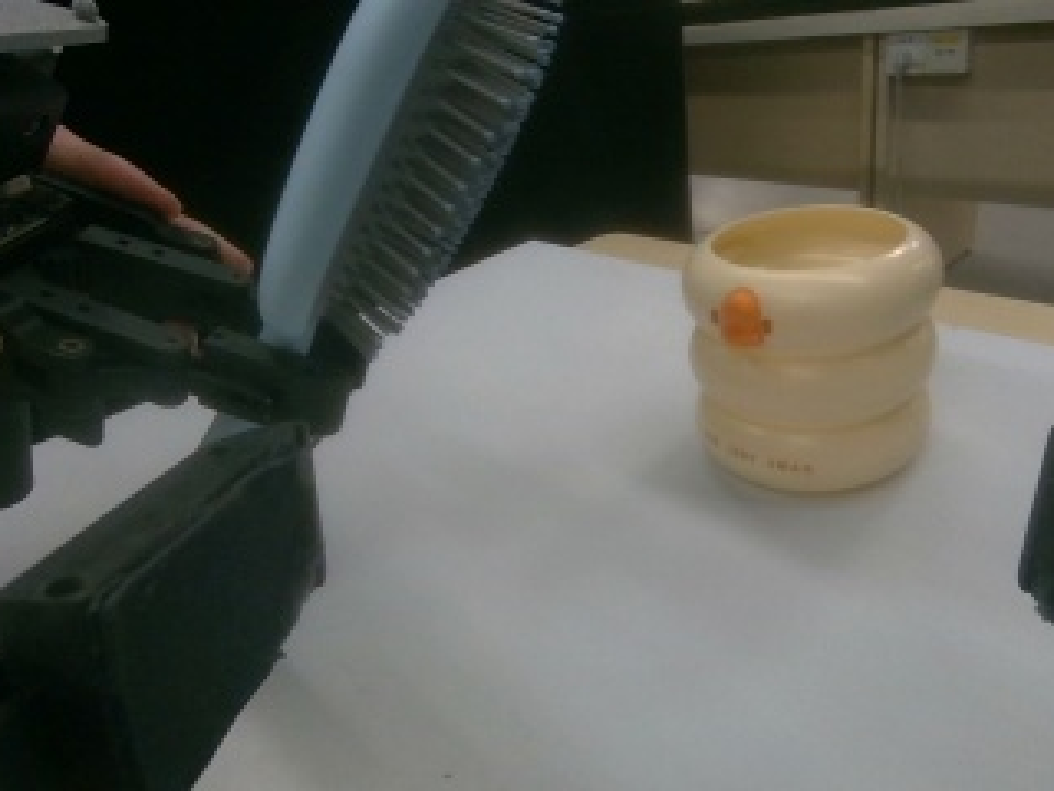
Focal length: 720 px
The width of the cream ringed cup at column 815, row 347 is 99 mm.
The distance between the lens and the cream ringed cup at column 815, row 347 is 268 mm.
